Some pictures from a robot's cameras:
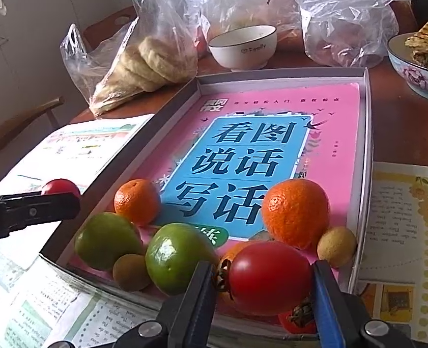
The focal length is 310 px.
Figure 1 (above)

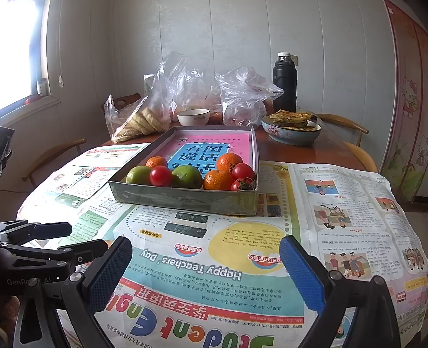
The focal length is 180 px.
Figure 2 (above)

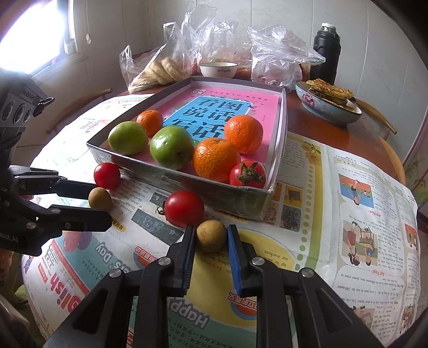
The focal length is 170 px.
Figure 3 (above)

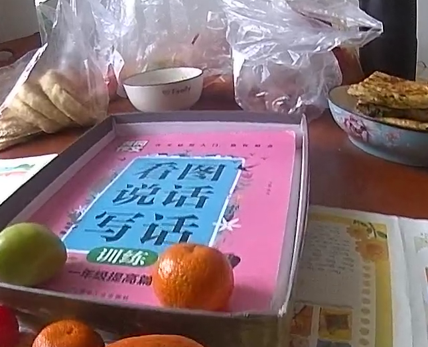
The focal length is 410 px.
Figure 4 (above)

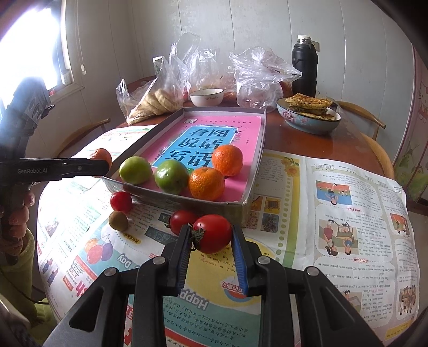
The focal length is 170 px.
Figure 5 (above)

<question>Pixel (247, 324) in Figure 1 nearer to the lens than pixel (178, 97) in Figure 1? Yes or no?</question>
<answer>yes</answer>
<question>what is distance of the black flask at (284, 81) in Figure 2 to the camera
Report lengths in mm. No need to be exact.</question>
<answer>600</answer>
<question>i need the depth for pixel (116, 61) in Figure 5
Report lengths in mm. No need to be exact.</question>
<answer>865</answer>
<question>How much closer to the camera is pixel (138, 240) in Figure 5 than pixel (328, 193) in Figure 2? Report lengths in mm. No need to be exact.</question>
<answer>90</answer>
